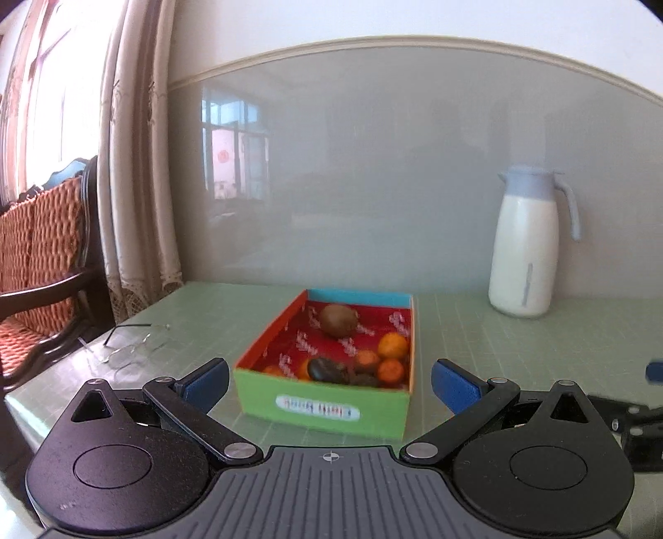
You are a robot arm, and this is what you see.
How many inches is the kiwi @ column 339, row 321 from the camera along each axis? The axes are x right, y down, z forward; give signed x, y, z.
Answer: (0.4, 1.9, 16.8)
